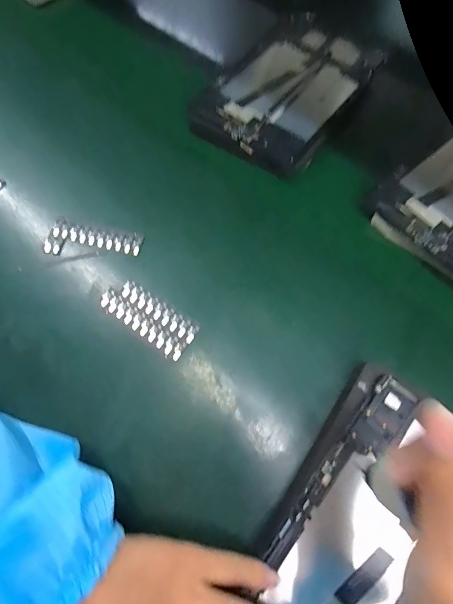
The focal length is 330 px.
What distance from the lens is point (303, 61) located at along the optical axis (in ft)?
1.43

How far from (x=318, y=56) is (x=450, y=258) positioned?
31.6cm

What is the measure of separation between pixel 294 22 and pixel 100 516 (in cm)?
60.7

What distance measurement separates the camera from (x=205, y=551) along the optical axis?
0.22 m

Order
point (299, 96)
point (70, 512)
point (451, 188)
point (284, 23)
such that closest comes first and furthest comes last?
point (70, 512) → point (451, 188) → point (299, 96) → point (284, 23)

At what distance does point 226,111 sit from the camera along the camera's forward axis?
0.39m

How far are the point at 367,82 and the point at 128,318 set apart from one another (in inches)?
15.97

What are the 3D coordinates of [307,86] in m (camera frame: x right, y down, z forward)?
(0.102, -0.271, 0.418)

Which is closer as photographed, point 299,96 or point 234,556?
point 234,556

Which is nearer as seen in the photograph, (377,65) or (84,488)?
(84,488)

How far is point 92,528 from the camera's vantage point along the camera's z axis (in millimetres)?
209

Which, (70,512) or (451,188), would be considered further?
(451,188)

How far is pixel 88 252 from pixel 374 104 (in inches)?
17.55

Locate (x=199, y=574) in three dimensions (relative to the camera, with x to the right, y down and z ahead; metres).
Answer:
(-0.017, 0.166, 0.202)

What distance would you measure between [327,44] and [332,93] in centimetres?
9.8

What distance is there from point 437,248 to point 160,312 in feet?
0.92

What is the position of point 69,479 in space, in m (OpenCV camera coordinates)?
(-0.099, 0.112, 0.209)

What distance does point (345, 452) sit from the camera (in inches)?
10.00

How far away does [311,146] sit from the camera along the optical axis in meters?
0.38

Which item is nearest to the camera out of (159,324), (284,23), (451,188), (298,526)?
(298,526)

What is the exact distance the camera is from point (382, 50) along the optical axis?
459mm

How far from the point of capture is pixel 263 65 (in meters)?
0.44

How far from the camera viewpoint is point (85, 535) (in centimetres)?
20.4
